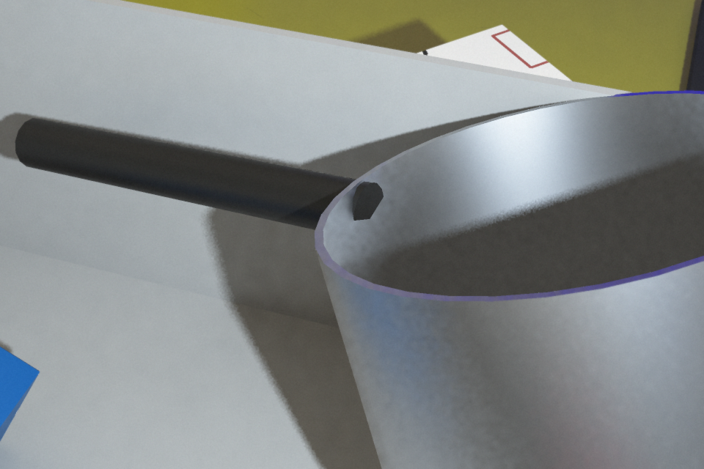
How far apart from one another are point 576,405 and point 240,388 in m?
0.271

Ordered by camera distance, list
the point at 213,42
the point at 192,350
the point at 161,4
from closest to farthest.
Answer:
the point at 213,42, the point at 192,350, the point at 161,4

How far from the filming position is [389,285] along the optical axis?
0.466 m

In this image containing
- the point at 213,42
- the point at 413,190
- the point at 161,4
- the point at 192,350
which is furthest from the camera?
the point at 161,4

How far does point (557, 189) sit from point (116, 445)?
0.232 meters

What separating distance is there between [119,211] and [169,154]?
131mm

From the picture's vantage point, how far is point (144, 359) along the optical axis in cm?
60.1

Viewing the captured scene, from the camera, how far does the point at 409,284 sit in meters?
0.476

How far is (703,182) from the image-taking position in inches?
18.33

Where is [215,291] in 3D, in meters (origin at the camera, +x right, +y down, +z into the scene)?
(-0.070, 0.029, 0.629)

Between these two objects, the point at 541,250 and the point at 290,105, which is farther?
the point at 290,105

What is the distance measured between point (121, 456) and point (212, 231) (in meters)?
0.117

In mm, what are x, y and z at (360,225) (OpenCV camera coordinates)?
(3, -3, 450)

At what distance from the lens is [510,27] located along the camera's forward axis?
0.825 meters

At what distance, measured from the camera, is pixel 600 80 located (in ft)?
2.549

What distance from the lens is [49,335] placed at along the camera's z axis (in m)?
0.614

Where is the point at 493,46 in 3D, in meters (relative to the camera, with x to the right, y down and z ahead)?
(0.068, -0.091, 0.597)

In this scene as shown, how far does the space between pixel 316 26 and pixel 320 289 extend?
28.4cm

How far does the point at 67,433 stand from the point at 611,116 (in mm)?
284

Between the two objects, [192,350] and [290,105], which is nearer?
[290,105]

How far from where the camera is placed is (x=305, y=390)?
0.584m

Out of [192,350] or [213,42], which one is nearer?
[213,42]

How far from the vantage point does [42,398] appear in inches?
22.97
